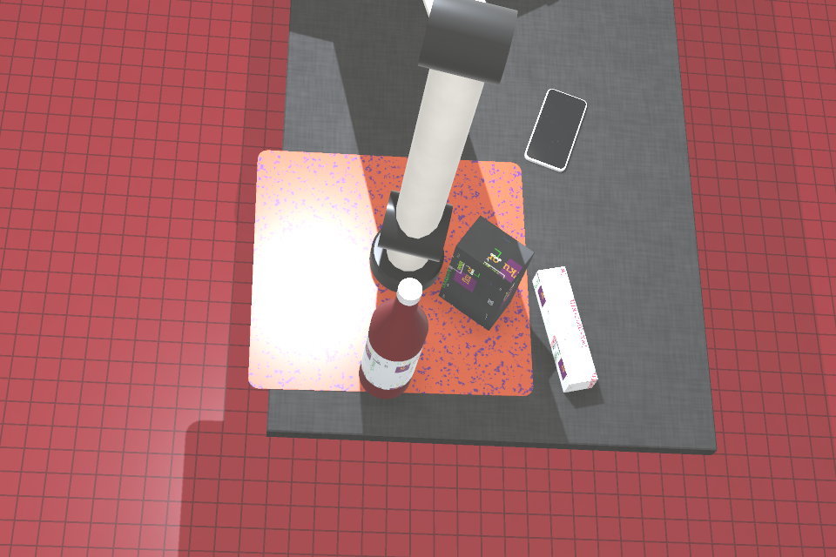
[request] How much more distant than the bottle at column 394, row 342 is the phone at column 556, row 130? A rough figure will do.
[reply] 0.4 m.
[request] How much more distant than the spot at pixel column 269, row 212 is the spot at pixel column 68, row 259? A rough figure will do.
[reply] 0.9 m.
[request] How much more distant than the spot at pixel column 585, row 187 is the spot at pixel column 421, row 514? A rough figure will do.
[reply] 0.7 m.
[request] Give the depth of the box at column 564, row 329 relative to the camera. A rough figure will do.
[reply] 1.9 m.
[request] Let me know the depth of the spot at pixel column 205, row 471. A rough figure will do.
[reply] 2.7 m.
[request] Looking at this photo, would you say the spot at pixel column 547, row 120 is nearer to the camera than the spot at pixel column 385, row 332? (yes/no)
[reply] No.
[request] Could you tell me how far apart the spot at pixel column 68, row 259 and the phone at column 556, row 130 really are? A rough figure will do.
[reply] 1.3 m.
